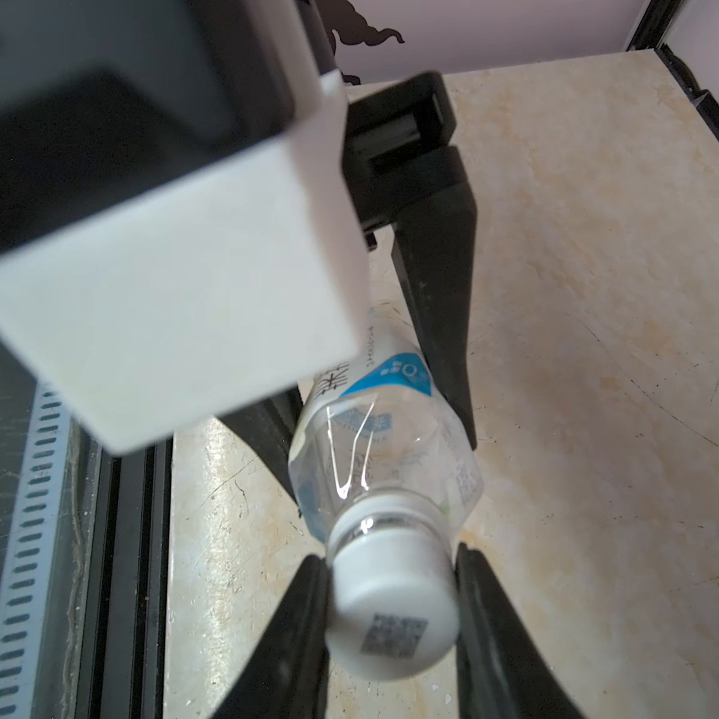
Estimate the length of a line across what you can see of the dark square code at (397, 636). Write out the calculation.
Physical size ≈ 1.2 cm
Endpoints: (366, 631), (420, 640)
Apparent size = √((420 − 366)² + (640 − 631)²) = 55 px
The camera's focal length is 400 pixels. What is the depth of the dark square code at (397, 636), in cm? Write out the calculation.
Depth = focal length × physical size / apparent size = 400 × 1.2 / 55 = 8.7 cm
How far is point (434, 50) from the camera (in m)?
0.63
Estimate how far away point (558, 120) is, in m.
0.55
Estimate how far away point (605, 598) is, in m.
0.33
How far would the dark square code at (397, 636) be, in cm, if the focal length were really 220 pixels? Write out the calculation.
Depth = focal length × physical size / apparent size = 220 × 1.2 / 55 = 4.8 cm
